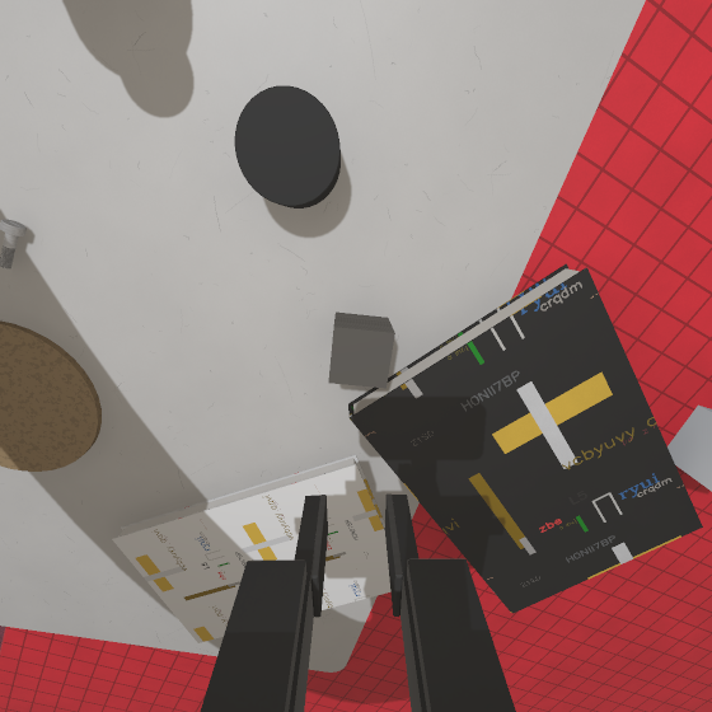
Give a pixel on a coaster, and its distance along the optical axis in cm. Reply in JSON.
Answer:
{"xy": [43, 403], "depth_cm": 21.1}

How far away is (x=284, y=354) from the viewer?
8.19 inches

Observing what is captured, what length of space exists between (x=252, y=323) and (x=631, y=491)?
269 mm

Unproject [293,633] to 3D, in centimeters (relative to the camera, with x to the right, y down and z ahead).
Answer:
(-1.3, 5.8, 7.2)

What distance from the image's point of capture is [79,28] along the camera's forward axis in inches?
5.96

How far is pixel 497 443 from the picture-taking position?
8.38 inches

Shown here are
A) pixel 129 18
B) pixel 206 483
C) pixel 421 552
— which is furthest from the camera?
pixel 421 552

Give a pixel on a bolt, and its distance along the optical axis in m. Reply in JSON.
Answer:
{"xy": [10, 240], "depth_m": 0.175}

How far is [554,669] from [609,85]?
47.0 centimetres

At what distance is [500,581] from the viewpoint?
0.257 m

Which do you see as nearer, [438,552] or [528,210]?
[528,210]

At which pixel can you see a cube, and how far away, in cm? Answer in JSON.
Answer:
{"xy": [361, 350], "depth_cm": 17.6}

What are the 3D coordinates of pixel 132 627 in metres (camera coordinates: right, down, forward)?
(-0.189, 0.230, 0.292)

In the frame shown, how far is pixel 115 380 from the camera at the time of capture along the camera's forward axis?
211 mm

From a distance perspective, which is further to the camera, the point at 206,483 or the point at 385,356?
the point at 206,483

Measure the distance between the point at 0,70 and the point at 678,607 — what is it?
58.7 cm

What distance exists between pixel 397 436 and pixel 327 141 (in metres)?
0.158

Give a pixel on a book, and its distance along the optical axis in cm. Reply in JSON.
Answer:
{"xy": [533, 444], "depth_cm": 21.4}

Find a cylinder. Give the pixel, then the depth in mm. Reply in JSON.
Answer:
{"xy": [287, 146], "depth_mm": 147}

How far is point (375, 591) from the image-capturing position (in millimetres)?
269

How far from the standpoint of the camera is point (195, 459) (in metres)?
0.233

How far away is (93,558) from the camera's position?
0.863 ft
